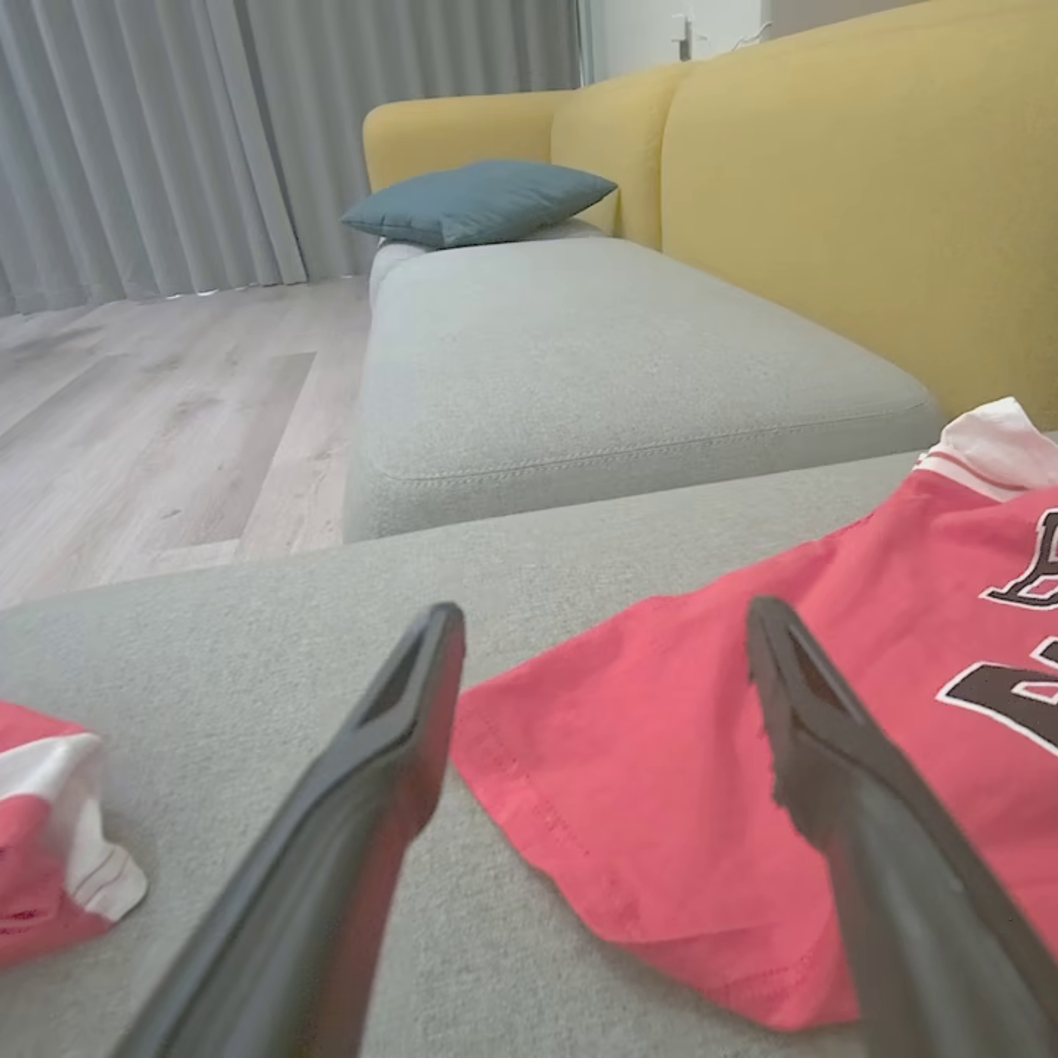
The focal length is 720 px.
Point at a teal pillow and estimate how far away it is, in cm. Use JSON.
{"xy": [476, 200], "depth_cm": 154.7}
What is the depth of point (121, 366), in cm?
226.3
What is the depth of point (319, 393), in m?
1.890
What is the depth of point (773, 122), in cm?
100.1
